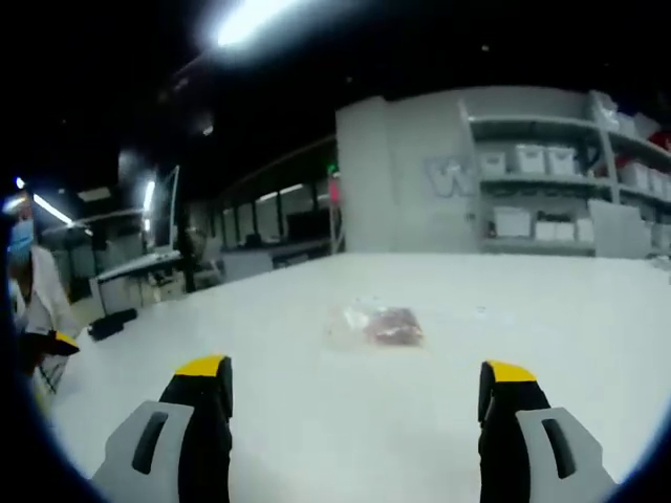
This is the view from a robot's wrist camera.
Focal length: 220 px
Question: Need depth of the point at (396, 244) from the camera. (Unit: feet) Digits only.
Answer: 9

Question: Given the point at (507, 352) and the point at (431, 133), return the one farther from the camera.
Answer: point at (431, 133)

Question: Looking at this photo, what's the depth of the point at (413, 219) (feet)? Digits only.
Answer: 8

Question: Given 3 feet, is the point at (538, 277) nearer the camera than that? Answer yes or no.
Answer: yes

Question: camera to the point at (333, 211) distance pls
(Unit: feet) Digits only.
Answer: 9

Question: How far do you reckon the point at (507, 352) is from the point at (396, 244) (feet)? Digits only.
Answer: 8

